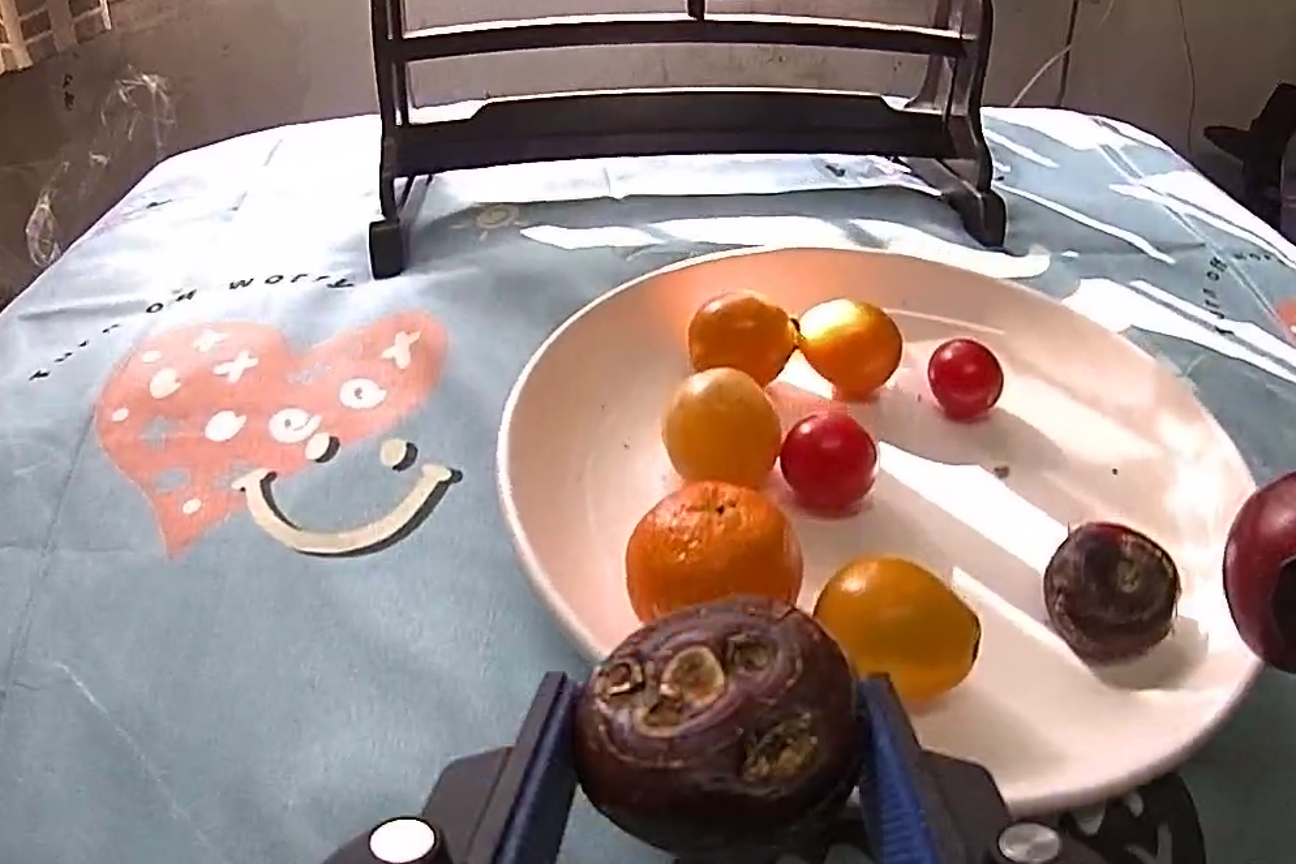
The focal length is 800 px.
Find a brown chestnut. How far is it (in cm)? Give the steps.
Pixel: (715, 723)
Opposite edges: (577, 750), (858, 701)
Apparent size = √((858 − 577)² + (750 − 701)²) = 285 px
True size ≈ 4.0 cm
Depth = focal length × true size ÷ apparent size = 800 × 4.0 ÷ 285 = 11.2 cm
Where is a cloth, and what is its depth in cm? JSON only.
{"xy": [63, 639], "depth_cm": 19.1}
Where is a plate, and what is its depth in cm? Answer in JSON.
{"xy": [584, 574], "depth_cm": 21.1}
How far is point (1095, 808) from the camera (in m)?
0.185
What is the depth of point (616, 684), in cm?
11.2
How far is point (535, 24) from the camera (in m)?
0.378
